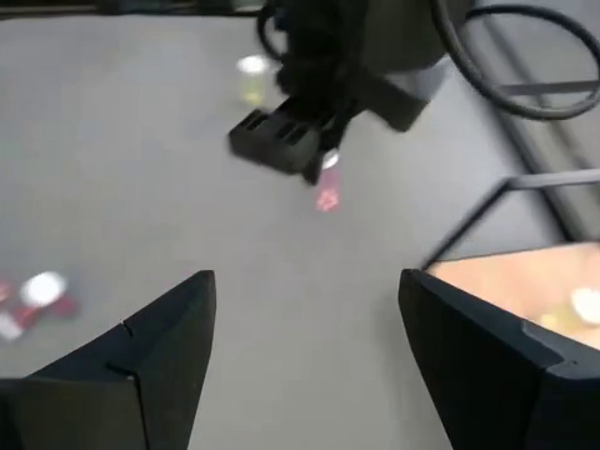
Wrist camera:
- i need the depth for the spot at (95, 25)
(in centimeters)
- around 56.9 cm
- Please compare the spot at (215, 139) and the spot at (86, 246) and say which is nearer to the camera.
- the spot at (86, 246)
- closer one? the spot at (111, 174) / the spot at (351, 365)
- the spot at (351, 365)
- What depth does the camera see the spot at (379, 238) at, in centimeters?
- around 45.3 cm
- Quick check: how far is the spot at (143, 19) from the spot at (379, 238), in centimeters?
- around 47.2 cm
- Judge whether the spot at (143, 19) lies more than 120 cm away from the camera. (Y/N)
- N
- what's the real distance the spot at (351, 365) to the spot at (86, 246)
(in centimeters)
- around 28.8 cm
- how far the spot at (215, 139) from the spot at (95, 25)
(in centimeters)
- around 27.7 cm
